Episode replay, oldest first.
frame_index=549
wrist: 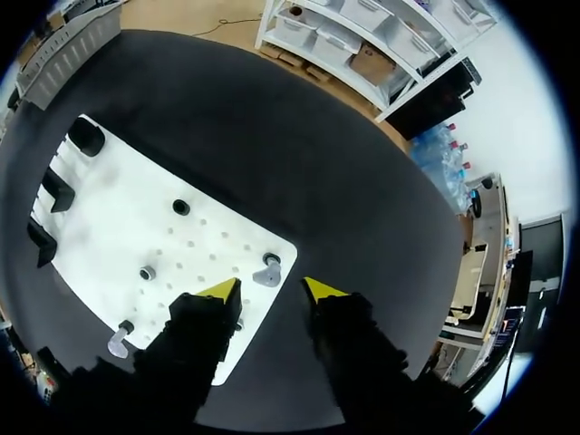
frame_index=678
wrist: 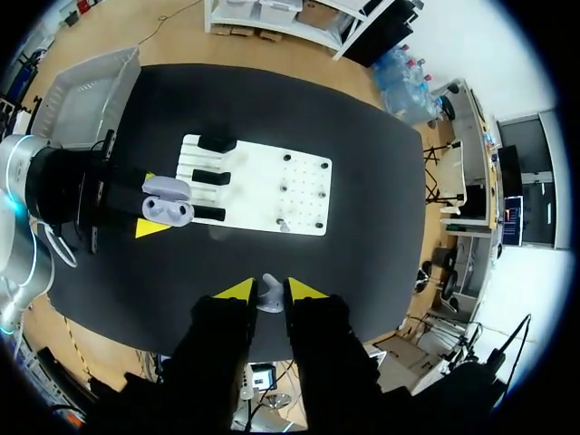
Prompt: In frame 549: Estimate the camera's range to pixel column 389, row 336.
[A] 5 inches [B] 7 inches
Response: B

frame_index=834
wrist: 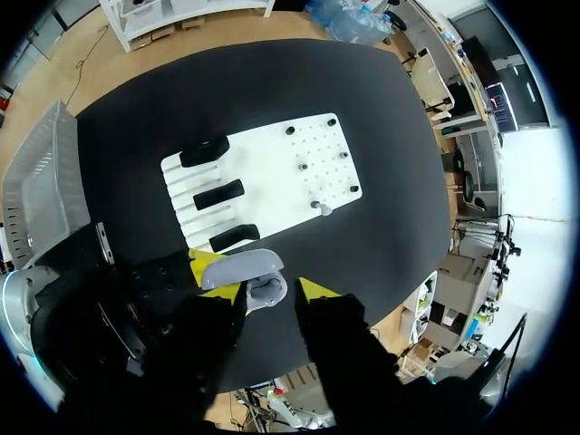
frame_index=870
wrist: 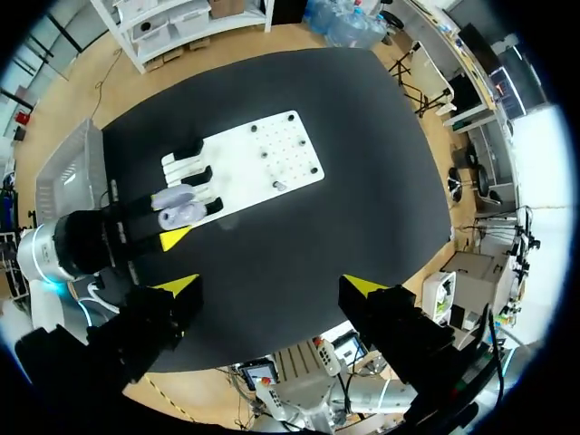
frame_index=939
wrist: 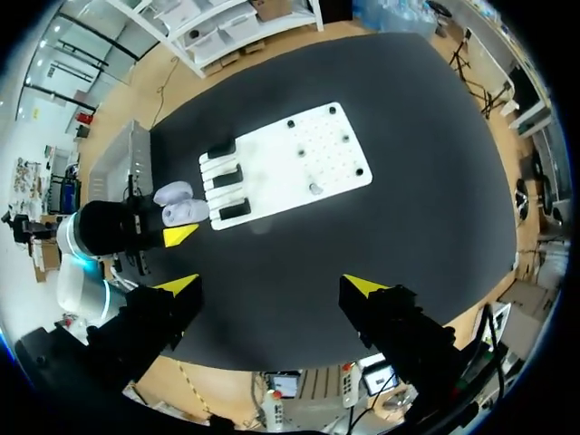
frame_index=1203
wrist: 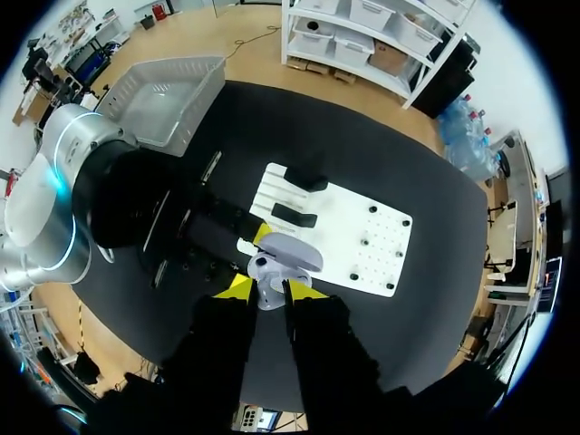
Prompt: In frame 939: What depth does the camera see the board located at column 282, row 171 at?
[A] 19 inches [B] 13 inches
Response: B

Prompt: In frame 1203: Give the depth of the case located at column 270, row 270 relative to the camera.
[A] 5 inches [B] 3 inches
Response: A

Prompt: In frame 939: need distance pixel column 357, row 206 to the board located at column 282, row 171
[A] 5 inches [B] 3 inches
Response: A

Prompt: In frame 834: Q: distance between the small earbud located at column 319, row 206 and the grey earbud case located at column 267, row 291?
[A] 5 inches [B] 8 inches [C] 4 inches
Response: B

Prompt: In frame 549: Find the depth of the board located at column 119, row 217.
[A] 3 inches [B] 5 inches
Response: B

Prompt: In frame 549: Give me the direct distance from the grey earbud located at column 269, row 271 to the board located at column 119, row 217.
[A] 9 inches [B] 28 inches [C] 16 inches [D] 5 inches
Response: D

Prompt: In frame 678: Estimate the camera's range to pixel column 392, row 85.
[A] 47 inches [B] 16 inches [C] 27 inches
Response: A

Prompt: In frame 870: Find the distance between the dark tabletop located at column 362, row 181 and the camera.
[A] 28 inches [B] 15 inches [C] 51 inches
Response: B

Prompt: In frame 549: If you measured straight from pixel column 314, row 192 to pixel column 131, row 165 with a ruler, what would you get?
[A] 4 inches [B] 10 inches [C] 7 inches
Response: C

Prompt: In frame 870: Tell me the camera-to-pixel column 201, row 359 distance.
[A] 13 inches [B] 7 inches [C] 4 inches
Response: A

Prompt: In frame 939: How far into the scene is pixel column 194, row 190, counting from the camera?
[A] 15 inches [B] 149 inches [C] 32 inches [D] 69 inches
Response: A

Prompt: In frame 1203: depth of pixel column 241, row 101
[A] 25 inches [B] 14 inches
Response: B

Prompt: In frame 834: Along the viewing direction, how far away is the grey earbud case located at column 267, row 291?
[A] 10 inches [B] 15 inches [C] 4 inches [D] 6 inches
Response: C

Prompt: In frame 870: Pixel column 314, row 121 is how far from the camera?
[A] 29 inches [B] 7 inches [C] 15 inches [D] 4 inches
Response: C

